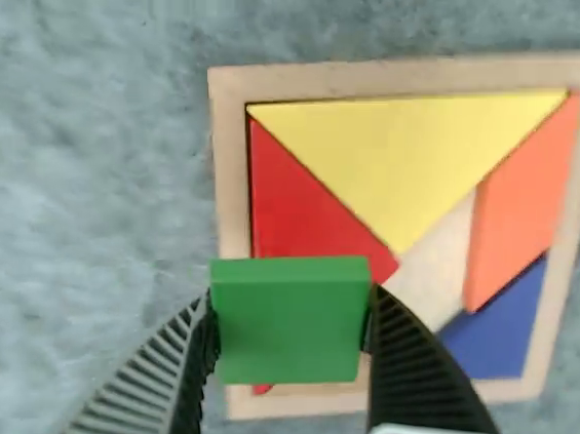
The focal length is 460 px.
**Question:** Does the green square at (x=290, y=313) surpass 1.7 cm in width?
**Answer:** Yes.

